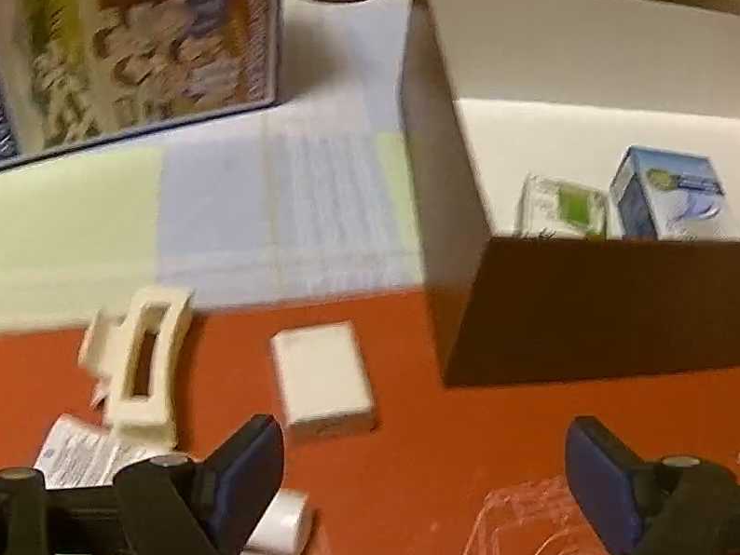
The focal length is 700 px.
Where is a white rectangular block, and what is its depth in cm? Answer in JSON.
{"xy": [322, 382], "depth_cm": 32.7}
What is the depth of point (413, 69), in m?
0.434
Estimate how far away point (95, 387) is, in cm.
32.8
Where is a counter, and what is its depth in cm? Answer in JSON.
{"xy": [445, 489], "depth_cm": 32.4}
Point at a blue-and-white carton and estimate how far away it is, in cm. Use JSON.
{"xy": [669, 196], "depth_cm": 42.2}
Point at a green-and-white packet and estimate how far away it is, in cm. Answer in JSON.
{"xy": [562, 207], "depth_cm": 41.3}
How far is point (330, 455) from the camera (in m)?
0.327
